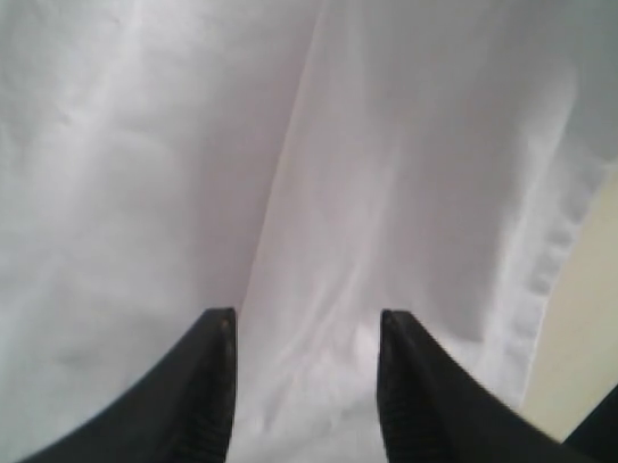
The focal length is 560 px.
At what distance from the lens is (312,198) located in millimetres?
214

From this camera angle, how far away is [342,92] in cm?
20.8

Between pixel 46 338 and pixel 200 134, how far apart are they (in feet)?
0.30

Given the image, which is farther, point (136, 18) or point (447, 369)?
point (136, 18)

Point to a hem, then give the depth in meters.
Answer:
(543, 284), 0.241 meters

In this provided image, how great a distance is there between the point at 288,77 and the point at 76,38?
0.07 m

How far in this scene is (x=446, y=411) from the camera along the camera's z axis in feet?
0.26

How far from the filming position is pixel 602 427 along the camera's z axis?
0.26m

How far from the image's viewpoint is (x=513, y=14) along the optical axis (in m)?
0.22

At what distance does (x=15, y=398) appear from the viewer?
0.20 metres

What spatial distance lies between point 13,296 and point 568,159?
0.22 m

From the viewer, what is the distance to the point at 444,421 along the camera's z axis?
0.08 metres

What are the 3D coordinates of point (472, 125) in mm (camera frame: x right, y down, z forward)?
(65, -42, 222)

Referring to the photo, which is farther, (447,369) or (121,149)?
(121,149)

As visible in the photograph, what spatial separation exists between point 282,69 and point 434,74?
60 millimetres

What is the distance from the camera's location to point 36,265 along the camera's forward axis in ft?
0.65

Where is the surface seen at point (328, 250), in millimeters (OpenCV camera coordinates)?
(8, 8, 220)
